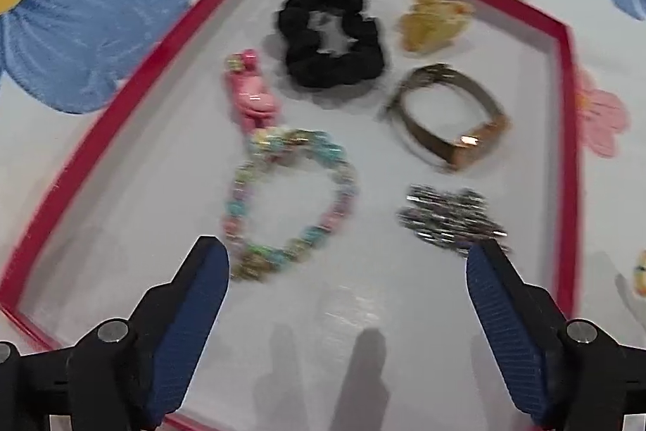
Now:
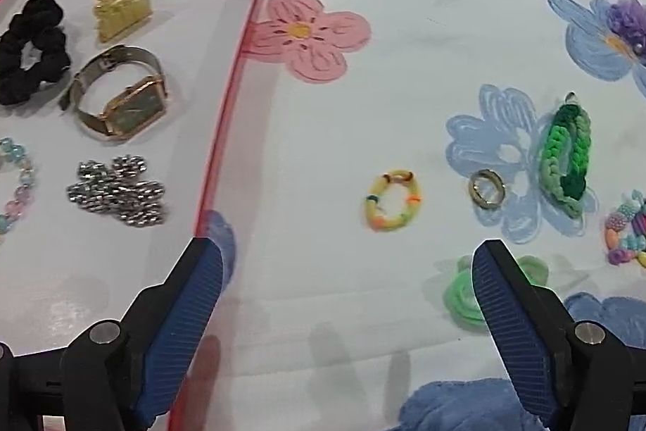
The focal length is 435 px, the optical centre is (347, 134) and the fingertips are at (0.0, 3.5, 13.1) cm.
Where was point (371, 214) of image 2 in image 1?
[640, 281]
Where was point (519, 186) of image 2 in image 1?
out of view
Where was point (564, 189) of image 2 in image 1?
out of view
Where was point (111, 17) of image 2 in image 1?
[432, 29]
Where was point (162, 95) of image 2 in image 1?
[502, 136]
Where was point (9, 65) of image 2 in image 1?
[311, 41]
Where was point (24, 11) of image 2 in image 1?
out of view
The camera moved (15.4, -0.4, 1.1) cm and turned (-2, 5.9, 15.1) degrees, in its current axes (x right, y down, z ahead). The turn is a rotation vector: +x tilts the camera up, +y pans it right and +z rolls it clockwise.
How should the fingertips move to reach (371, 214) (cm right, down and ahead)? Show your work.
Match in image 1: (640, 281)
Lens distortion: too large to triangulate
Depth ≈ 21.2 cm
Right of the camera = (x - centre x) * depth / focal length = (371 - 347) * 21.2 / 435 = 1.2 cm
Down from the camera = (y - centre y) * depth / focal length = (214 - 134) * 21.2 / 435 = 3.9 cm
Offset = (right, down, depth) - fingertips = (1.2, 3.9, 21.2) - (0.0, 3.5, 13.1) = (1.2, 0.4, 8.1) cm
Is that point where the fingertips would close? no
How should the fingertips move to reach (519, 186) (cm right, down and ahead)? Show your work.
Match in image 1: out of view, so can't triangulate
Depth ≈ 24.3 cm
Right of the camera ≈ 10.2 cm
Down from the camera ≈ 3.1 cm
Offset = (right, down, depth) - fingertips = (10.2, 3.1, 24.3) - (0.0, 3.5, 13.1) = (10.2, -0.4, 11.2) cm
Is that point where the fingertips would close? no
